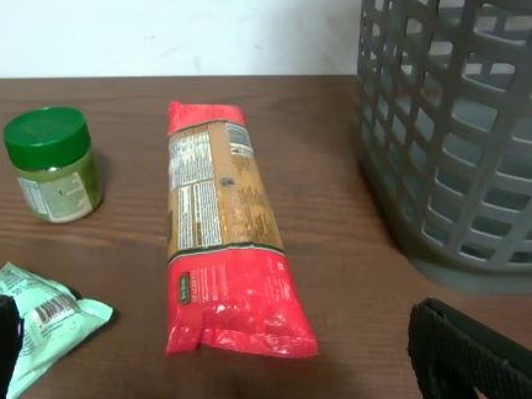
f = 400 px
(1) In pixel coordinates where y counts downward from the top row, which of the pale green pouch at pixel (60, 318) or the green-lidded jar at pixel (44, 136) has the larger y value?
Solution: the pale green pouch
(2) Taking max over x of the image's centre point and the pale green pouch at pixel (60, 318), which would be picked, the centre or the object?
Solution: the centre
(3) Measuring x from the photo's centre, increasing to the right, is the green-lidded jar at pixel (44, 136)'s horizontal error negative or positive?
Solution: negative
